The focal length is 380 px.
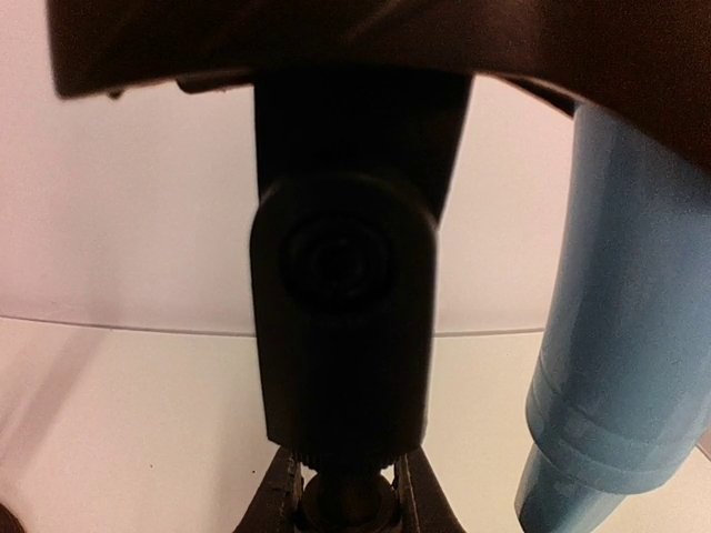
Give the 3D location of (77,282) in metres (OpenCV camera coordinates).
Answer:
(-0.328, 0.019, 0.383)

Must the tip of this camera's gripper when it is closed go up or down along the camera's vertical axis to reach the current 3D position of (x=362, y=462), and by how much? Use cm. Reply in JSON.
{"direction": "up", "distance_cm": 2.2}

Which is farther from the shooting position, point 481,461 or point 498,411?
point 498,411

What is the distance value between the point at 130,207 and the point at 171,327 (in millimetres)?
152

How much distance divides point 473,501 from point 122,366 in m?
0.337

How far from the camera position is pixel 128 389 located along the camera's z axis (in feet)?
0.984

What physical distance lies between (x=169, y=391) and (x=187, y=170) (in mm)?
221

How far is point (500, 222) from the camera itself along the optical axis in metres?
0.454

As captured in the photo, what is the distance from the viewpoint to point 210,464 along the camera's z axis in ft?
0.805

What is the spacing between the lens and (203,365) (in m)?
0.353

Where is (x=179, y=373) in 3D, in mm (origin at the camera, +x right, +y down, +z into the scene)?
(-163, 103, 336)

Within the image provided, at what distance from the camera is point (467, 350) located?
439 millimetres

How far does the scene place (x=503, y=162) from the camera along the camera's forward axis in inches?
16.71

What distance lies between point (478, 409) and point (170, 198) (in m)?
0.381

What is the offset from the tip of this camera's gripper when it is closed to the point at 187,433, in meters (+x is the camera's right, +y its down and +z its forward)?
(-0.129, 0.082, 0.176)

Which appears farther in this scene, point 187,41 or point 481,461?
point 481,461

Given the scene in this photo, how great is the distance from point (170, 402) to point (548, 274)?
19.82 inches

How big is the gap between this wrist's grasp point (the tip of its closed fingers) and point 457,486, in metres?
0.213

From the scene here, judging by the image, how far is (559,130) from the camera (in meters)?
0.419

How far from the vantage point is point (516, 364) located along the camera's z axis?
41.6 centimetres

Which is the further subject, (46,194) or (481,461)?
(46,194)

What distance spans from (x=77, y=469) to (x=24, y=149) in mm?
345

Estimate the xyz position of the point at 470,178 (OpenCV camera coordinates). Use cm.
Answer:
(14.4, -10.4, 42.4)

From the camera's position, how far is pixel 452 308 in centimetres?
49.0

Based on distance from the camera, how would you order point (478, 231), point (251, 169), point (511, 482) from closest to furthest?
point (511, 482)
point (251, 169)
point (478, 231)

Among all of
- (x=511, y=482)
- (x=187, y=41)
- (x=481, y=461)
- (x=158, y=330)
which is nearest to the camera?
(x=187, y=41)

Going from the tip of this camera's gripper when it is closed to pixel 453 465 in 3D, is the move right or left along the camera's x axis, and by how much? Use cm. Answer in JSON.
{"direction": "right", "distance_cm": 8.6}
